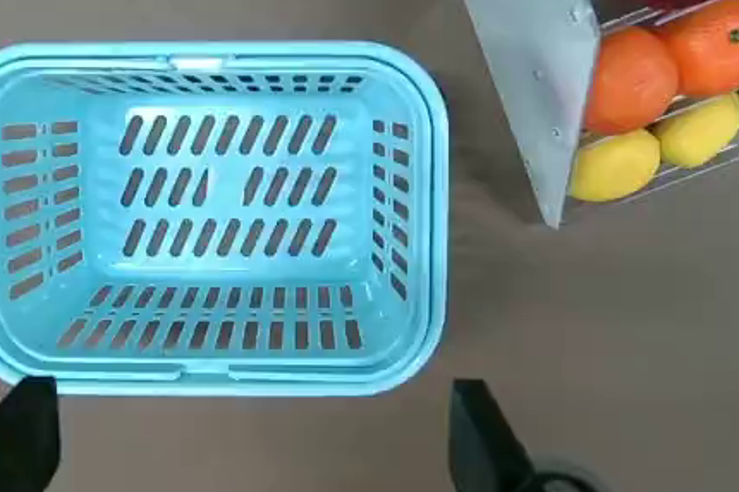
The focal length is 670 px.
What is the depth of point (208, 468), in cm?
64.1
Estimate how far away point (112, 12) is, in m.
0.595
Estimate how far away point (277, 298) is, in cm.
57.6
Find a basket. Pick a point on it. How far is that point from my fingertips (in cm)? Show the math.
Where the fingertips would meet: at (258, 389), depth: about 15.6 cm
Basket: at (193, 219), depth: about 61.2 cm
Forward = object depth - fingertip depth = 61.2 - 15.6 = 45.6 cm
Right of the fingertips: about -8.3 cm
Down from the fingertips: about -0.8 cm
Straight-line distance = sqrt(forward^2 + right^2 + down^2) = sqrt(45.6^2 + (-8.3)^2 + (-0.8)^2) = 46.4 cm
